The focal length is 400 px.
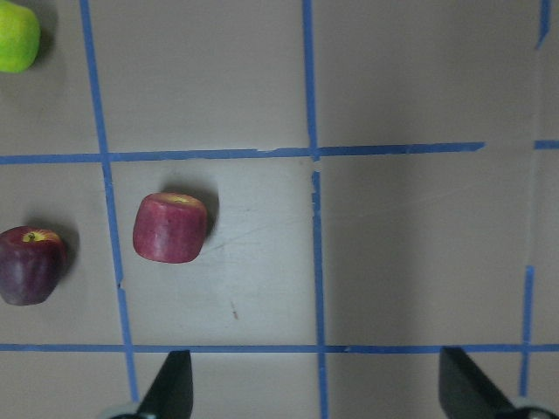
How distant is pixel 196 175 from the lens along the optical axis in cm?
46.3

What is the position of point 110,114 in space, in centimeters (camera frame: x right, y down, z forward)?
(-19.2, -10.8, 45.4)

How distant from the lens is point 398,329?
1.584 feet

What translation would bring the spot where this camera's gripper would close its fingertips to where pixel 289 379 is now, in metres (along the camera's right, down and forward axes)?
(-0.003, 0.152, 0.343)

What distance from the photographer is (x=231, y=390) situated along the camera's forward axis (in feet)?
1.676

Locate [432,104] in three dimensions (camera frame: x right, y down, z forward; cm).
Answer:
(16.1, -11.4, 43.3)

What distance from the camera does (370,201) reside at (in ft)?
1.497

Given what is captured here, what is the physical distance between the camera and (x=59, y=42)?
44.2cm

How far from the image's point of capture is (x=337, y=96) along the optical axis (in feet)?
1.435

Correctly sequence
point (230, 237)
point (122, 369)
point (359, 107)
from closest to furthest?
point (359, 107) → point (230, 237) → point (122, 369)

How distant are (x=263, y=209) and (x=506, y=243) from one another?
27.7 centimetres

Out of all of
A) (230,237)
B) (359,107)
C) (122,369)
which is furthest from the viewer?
(122,369)

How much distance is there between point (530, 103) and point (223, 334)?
43.4 cm

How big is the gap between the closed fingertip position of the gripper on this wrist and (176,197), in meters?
0.312

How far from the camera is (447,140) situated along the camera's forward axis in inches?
17.29

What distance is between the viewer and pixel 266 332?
0.493 meters

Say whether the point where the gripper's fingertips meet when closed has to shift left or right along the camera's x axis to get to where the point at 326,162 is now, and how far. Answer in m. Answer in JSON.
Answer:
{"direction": "right", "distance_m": 0.037}

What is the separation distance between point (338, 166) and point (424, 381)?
0.285 meters

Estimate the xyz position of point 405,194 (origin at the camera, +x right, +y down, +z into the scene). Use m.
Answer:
(0.138, -0.019, 0.453)

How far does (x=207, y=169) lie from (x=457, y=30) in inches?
11.96

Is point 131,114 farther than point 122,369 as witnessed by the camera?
No

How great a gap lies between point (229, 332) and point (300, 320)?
8.9cm

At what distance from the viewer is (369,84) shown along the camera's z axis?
1.422 feet

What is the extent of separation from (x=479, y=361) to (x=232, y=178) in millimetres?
366

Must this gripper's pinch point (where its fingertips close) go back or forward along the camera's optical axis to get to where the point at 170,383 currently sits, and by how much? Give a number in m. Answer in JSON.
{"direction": "back", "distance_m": 0.039}

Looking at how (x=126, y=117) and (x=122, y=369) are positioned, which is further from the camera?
(x=122, y=369)
